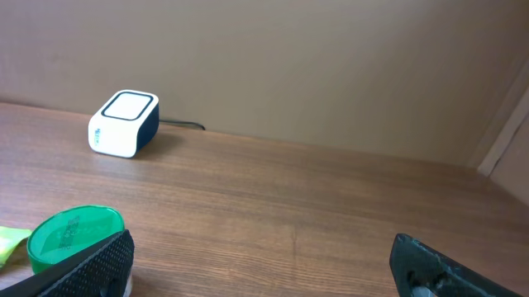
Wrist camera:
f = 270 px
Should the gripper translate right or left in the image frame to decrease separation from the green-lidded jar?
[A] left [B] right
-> [A] left
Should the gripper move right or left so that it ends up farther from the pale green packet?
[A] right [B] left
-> [A] right
